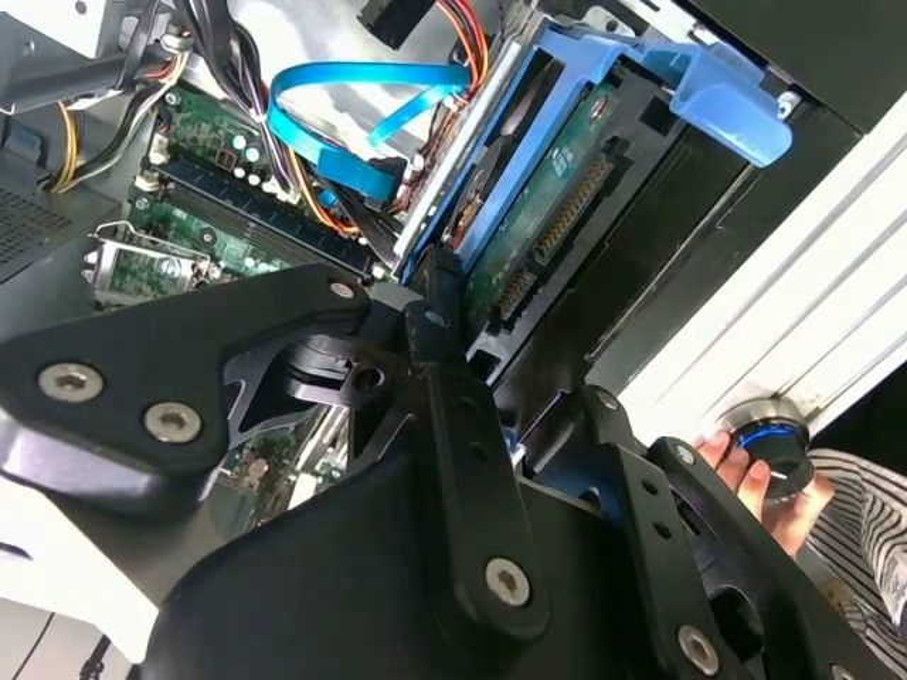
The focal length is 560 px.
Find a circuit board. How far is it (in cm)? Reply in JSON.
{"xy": [574, 166], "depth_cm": 11.6}
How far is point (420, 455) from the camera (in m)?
0.083
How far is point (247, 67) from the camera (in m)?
0.254
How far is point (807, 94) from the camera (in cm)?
16.5
